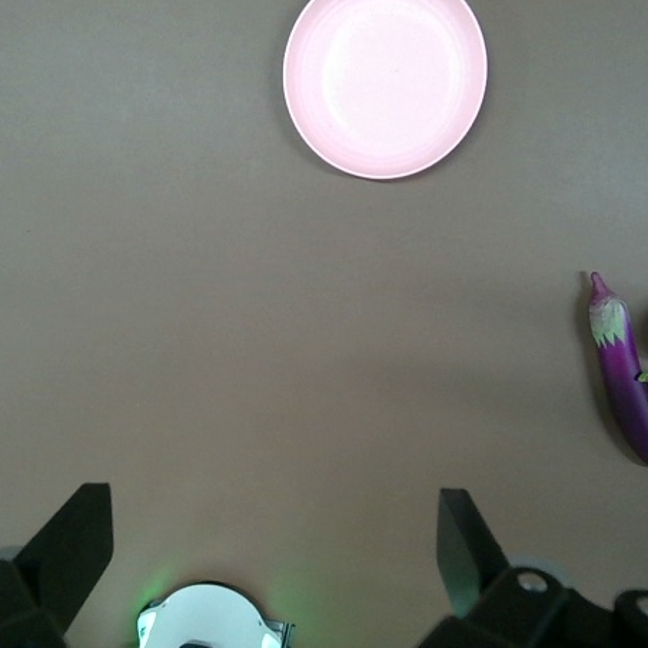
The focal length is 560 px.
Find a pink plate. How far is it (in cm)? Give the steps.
Position in the image: (384, 57)
Edge pixels: (283, 70), (485, 70)
Size in pixels = 485 - 283 = 202 px
Actual size: about 19.8 cm
Distance = focal length * actual size / size in pixels = 560 * 19.8 / 202 = 54.9 cm
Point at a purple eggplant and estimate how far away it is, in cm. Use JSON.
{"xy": [635, 412], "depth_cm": 59.7}
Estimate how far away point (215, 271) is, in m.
0.617
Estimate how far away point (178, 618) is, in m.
0.681
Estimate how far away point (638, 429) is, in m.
0.604
